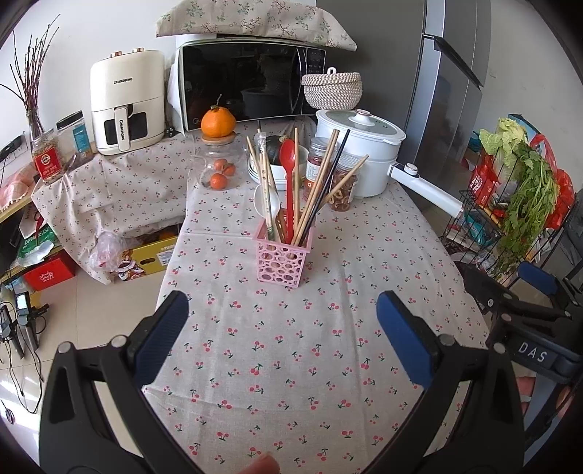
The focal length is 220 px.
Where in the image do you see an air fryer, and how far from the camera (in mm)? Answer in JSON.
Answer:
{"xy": [126, 102], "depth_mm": 408}

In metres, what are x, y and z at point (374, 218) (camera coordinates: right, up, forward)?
(0.219, 0.027, 0.496)

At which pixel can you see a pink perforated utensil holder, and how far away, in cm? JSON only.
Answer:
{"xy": [282, 261], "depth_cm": 31.4}

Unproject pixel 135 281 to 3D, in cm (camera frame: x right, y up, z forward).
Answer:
(-51.7, -18.4, 65.5)

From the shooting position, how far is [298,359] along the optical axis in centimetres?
26.5

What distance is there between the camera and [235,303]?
1.066 ft

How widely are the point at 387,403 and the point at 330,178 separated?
320 mm

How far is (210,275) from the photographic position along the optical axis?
35.8 cm

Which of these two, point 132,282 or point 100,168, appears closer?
point 100,168

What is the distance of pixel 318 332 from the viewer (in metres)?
0.296

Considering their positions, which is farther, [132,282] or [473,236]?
[132,282]

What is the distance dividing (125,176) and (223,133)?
325 millimetres

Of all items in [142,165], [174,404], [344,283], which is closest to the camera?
[174,404]

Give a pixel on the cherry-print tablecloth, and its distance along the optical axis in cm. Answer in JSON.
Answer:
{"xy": [292, 365], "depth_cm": 25.8}

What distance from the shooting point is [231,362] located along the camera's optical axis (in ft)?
0.835

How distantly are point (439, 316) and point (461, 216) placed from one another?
392 millimetres

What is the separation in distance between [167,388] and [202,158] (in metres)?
0.459

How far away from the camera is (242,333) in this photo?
0.949 feet

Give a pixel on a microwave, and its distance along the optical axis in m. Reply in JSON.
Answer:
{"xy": [248, 84], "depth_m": 0.525}

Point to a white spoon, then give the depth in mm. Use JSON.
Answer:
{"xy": [274, 203], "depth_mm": 311}

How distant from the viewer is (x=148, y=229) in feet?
2.021

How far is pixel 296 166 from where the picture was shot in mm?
314

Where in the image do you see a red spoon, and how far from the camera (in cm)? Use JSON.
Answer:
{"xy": [289, 171], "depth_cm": 32.4}
